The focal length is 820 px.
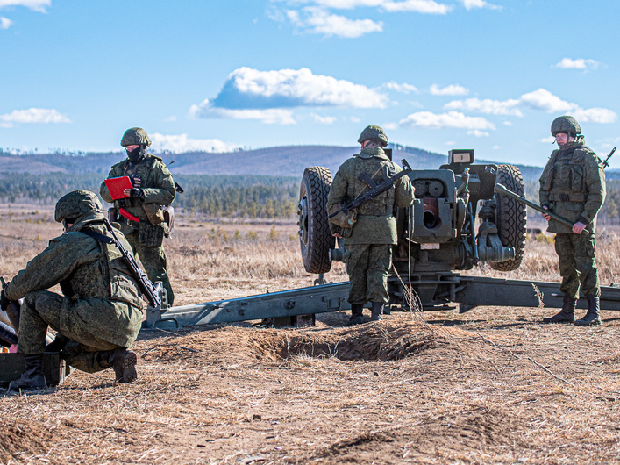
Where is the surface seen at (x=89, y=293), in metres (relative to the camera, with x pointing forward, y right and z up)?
(6.30, -1.72, -0.48)

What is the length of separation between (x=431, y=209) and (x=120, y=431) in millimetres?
5673

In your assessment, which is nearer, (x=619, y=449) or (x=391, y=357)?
(x=619, y=449)

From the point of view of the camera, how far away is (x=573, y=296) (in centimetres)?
993

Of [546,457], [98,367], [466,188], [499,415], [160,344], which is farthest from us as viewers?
[466,188]

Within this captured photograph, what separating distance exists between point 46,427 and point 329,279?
41.2 feet

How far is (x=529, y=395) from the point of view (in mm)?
5868

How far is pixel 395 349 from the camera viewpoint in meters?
7.73

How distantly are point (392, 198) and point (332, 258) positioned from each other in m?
1.18

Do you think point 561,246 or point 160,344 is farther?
point 561,246

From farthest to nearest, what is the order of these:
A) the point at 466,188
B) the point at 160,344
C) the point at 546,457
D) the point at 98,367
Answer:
the point at 466,188
the point at 160,344
the point at 98,367
the point at 546,457

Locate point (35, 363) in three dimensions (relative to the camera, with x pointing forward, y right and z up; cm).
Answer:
(641, -219, -105)

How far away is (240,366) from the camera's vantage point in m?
7.13

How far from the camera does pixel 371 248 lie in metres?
9.27

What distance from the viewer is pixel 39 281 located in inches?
243

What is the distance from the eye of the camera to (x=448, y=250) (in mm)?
10132

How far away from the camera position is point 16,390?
6341 millimetres

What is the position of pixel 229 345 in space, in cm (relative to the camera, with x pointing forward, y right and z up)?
(778, -77, -107)

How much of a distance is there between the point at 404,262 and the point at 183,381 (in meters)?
4.25

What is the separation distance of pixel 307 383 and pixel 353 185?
10.5ft

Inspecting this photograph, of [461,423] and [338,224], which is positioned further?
[338,224]

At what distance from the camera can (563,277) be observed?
32.8 ft

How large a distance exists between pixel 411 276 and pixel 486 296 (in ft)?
3.06
